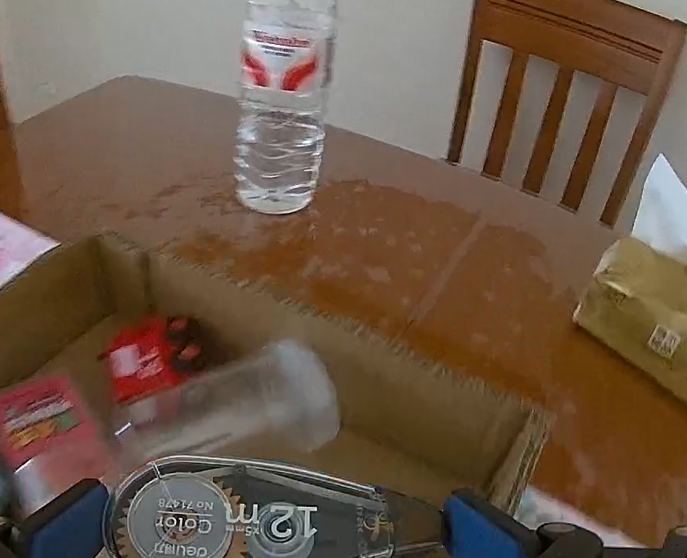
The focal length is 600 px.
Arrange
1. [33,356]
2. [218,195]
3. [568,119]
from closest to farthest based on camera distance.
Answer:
[33,356], [218,195], [568,119]

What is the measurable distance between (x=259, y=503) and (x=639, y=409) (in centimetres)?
30.1

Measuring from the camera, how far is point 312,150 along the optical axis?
1.412ft

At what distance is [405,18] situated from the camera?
43.41 inches

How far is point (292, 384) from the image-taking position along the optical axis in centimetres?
24.7

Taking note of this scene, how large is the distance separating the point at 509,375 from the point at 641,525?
0.12 m

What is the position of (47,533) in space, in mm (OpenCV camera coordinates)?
(-56, 48, 96)

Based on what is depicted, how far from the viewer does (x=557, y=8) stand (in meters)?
0.92

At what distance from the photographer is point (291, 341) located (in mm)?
276

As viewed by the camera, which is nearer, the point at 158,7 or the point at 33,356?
the point at 33,356

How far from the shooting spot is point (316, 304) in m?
0.38

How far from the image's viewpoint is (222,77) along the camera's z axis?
137.3 centimetres

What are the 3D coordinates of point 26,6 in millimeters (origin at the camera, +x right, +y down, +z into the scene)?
(-941, -883, 1524)

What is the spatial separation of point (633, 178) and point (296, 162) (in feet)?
2.60

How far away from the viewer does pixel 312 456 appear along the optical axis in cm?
27.7

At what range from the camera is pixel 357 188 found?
1.628 feet

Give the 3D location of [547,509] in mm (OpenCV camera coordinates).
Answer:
(107, 114, 276)

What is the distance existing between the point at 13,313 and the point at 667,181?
14.88 inches

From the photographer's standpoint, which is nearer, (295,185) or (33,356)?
(33,356)

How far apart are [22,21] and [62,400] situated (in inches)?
71.10

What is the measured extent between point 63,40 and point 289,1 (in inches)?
59.74

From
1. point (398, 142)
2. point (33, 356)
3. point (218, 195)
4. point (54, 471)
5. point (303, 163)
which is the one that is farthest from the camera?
point (398, 142)

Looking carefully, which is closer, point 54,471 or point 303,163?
point 54,471
